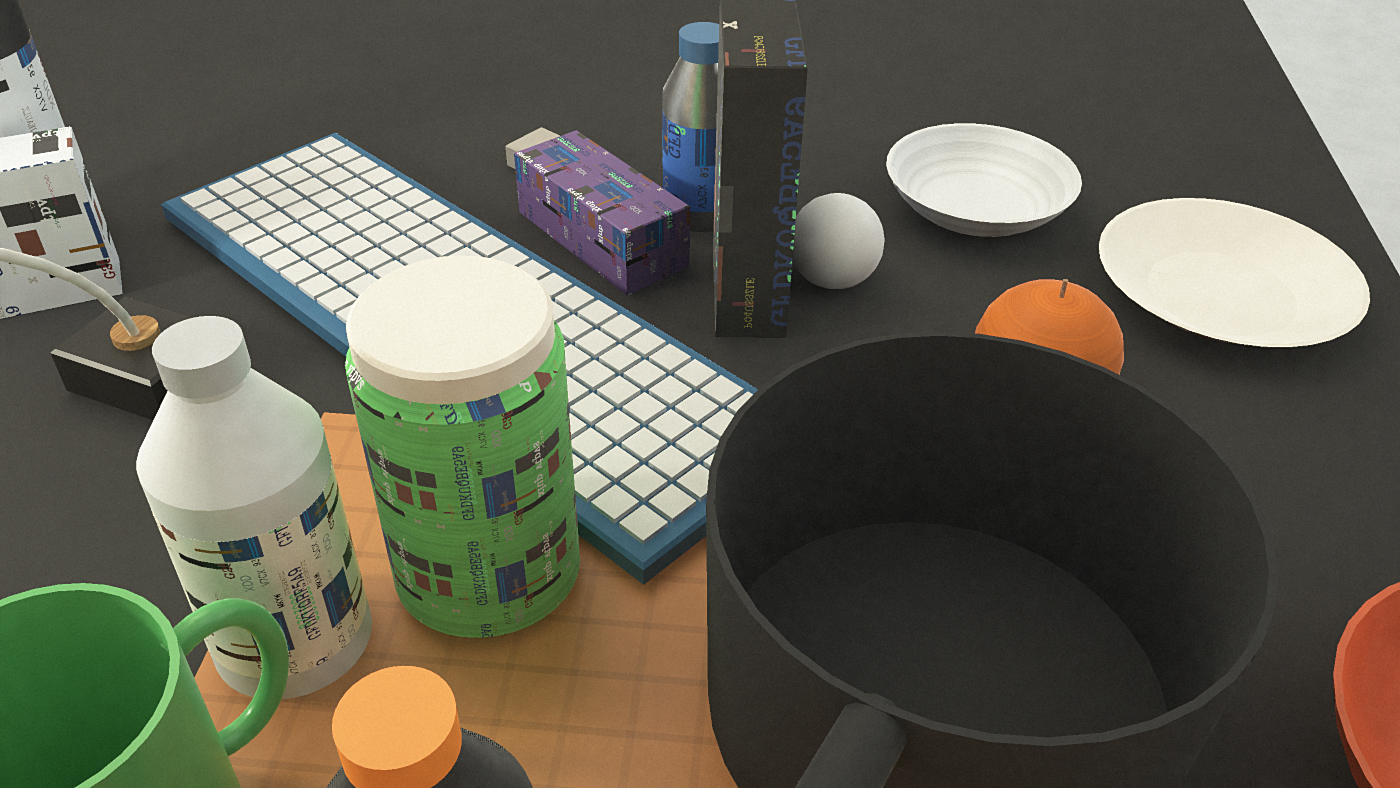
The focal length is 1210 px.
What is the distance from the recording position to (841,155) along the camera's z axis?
0.852 m

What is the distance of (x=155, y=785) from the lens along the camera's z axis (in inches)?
14.70

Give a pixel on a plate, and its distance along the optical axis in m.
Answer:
[1234,272], 0.744 m

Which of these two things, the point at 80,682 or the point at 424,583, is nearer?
the point at 80,682

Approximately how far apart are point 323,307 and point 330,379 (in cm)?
4.8

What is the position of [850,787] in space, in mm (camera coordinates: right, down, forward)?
(43, 112, 342)

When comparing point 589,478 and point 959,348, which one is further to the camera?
point 589,478

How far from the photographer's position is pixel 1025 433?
0.529 metres

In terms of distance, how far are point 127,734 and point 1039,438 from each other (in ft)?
1.276

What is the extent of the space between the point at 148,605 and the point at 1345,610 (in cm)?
50.1

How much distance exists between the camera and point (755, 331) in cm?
69.0

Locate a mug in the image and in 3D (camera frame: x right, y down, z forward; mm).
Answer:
[112, 685], at (-214, 106, 440)

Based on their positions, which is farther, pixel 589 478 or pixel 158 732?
pixel 589 478

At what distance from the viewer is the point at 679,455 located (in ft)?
1.939

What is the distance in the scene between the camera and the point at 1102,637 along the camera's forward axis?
52.7cm

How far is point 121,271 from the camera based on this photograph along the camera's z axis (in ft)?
2.403

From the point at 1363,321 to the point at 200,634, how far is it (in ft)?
2.139

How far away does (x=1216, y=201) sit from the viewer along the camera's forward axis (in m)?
0.771

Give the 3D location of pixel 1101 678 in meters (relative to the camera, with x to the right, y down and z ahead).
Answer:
(0.170, 0.121, 0.511)
